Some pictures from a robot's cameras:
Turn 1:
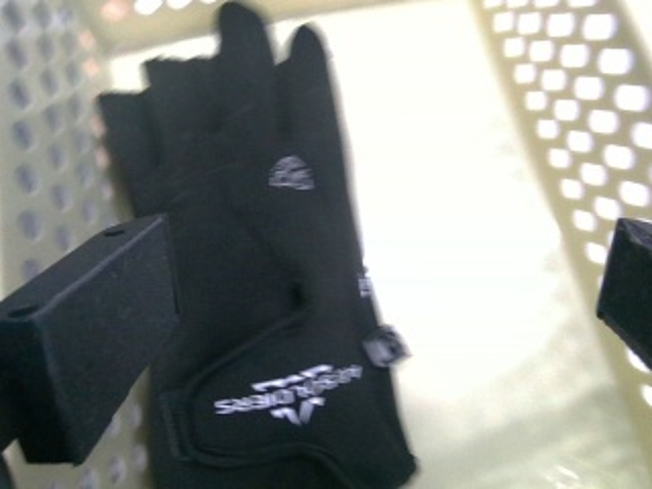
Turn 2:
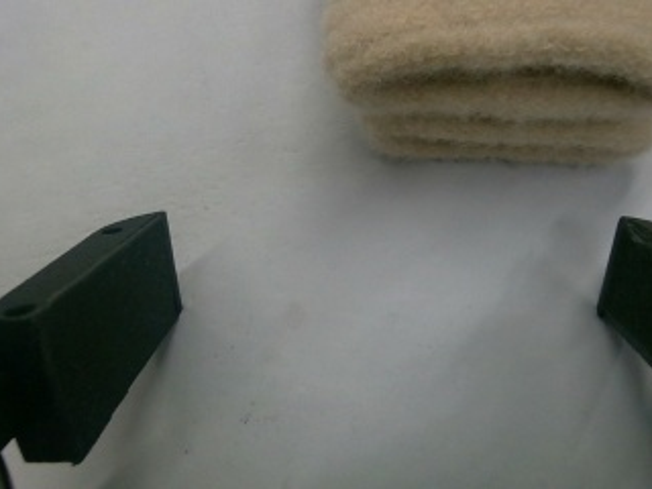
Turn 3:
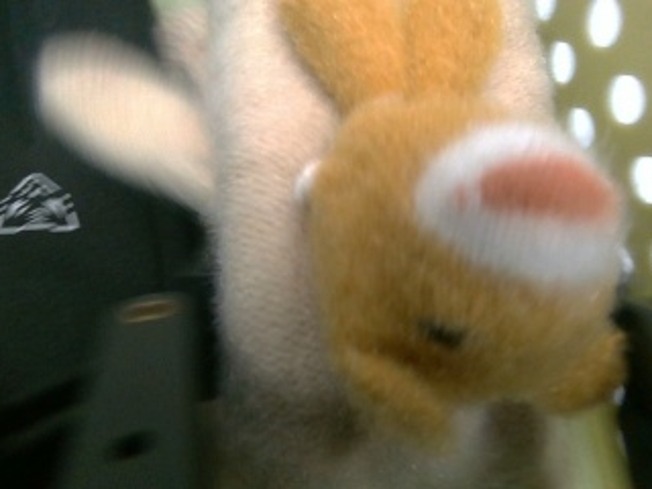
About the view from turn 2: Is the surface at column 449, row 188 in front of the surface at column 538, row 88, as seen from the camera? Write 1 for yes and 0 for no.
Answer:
0
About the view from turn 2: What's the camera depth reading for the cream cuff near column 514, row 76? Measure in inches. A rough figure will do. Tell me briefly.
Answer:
Approximately 3 inches.
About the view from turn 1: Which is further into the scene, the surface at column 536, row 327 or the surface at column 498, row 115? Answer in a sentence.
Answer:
The surface at column 498, row 115 is further.
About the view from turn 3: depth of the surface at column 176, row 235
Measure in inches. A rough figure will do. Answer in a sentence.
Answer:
Its depth is about 4 inches.
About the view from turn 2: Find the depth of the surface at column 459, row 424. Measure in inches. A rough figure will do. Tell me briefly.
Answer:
Maybe 3 inches.
